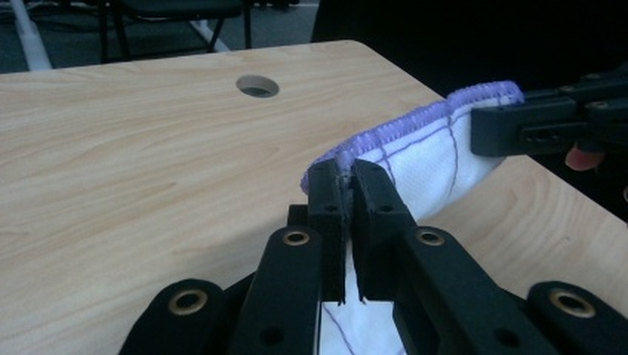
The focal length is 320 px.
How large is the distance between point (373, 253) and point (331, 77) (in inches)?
15.28

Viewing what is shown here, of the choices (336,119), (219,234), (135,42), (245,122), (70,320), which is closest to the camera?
(70,320)

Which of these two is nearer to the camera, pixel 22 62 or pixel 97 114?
pixel 97 114

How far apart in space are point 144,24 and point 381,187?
6.331 feet

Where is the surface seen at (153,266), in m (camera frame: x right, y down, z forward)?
(-0.101, 0.056, 0.200)

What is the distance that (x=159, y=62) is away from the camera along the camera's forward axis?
0.36 metres

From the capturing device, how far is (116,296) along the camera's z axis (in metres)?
0.18

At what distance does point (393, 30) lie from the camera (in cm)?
89.5

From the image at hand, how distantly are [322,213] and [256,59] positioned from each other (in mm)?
390

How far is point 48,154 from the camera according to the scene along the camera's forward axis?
242mm

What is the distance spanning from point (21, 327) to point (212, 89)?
0.845ft

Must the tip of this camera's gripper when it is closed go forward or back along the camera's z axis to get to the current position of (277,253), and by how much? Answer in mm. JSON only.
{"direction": "back", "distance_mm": 47}

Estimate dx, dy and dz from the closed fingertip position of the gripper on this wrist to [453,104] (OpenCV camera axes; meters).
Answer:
(0.052, -0.040, 0.028)

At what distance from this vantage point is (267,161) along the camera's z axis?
0.29 meters

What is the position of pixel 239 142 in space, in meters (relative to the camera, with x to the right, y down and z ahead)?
(-0.070, -0.033, 0.300)

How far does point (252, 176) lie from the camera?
0.27 meters

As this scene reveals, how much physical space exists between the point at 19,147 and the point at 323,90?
0.30 m

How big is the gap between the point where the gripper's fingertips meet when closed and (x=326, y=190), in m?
0.03

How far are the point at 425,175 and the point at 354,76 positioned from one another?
34.5cm

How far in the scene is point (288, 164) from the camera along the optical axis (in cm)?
29.3

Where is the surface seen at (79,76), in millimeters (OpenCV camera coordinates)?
(-233, -101, 316)

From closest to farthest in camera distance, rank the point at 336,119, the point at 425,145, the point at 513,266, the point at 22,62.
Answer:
1. the point at 425,145
2. the point at 513,266
3. the point at 336,119
4. the point at 22,62

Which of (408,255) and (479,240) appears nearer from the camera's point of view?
(408,255)

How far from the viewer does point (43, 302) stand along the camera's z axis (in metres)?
0.17

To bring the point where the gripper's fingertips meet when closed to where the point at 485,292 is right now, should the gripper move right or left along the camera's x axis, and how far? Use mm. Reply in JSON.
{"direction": "right", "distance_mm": 19}

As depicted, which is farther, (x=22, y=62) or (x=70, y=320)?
(x=22, y=62)

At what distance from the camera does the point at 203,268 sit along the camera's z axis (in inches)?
8.16
